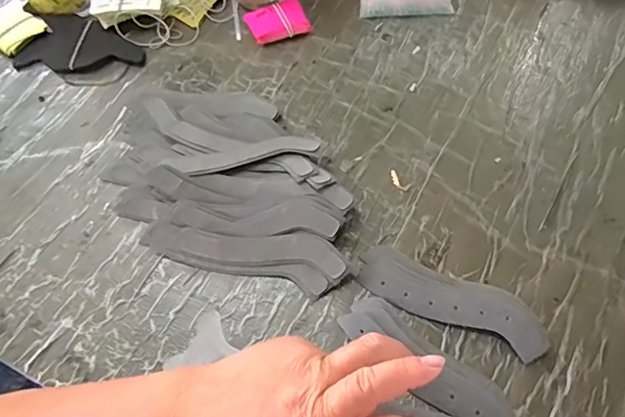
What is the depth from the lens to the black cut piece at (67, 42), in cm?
56.4
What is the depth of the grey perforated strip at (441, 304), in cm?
42.0
